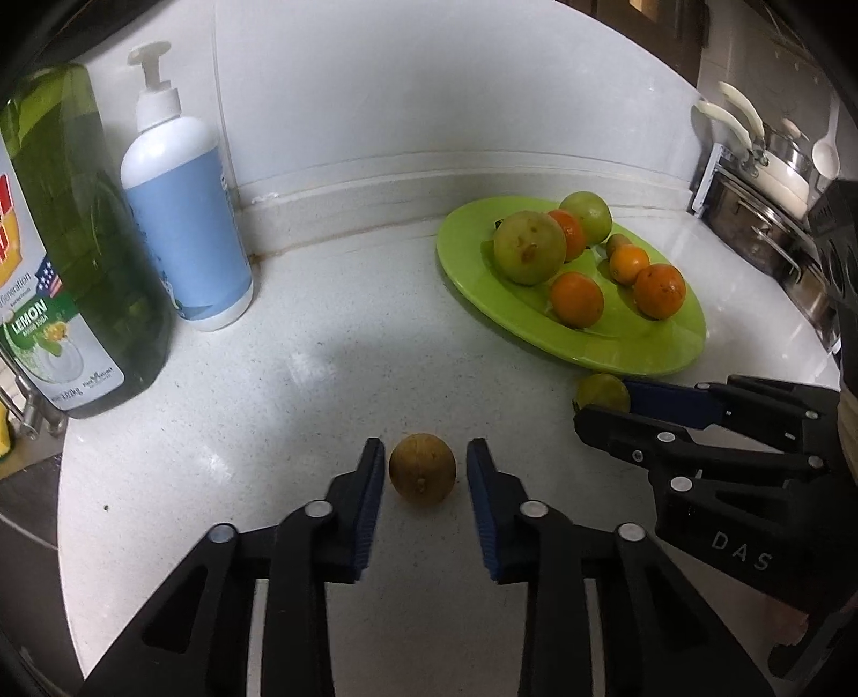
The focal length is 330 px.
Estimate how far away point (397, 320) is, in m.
0.195
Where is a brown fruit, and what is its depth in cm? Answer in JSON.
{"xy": [422, 468], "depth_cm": 11.3}
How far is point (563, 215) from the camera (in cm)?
21.6
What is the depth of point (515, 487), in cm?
8.8
